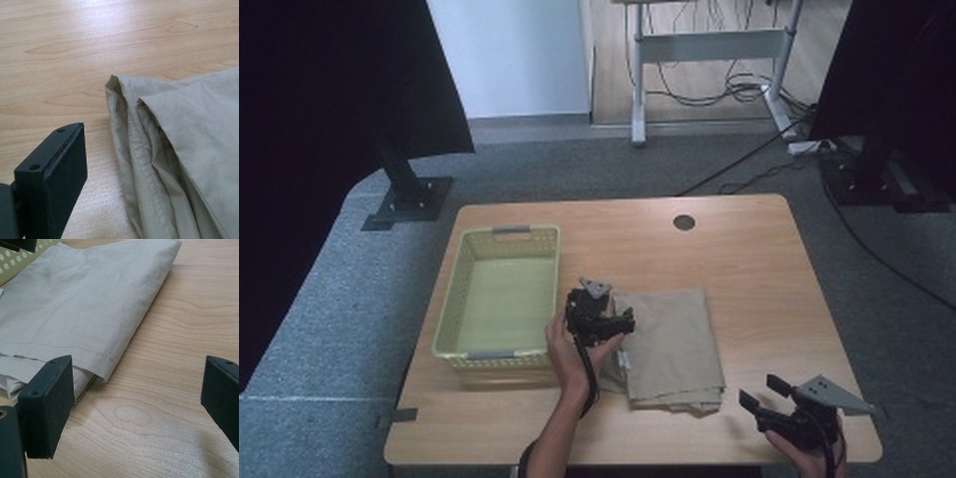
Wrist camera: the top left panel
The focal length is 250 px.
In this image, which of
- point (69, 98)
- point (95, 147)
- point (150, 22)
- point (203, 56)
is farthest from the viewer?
point (150, 22)

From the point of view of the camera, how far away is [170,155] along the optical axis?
13.5cm

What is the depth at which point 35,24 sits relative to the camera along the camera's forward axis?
237 millimetres

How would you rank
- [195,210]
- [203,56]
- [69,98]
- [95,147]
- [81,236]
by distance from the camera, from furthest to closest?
[203,56]
[69,98]
[95,147]
[81,236]
[195,210]

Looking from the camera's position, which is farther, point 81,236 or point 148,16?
point 148,16

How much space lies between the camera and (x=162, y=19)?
0.794 ft

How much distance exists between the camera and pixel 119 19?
9.50 inches

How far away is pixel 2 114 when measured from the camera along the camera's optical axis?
185 millimetres

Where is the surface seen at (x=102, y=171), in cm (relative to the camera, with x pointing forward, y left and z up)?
(16.0, 1.0, -3.3)

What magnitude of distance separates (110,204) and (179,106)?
2.76 inches

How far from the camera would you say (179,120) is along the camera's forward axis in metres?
0.130

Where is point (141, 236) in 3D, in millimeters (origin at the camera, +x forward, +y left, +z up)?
(129, -12, -61)

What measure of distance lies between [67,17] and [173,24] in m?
0.100

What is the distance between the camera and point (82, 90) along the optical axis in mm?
195

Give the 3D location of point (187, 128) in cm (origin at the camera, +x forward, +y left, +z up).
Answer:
(12.8, -3.6, -0.5)

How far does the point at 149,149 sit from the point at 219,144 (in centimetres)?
3.8

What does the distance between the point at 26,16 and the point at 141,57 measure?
0.116m

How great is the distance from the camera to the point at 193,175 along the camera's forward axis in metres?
0.114

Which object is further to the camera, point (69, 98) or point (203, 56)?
point (203, 56)

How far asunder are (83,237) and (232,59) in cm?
18.3

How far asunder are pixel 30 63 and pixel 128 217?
144mm

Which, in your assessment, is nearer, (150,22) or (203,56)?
(203,56)

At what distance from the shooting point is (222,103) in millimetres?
148
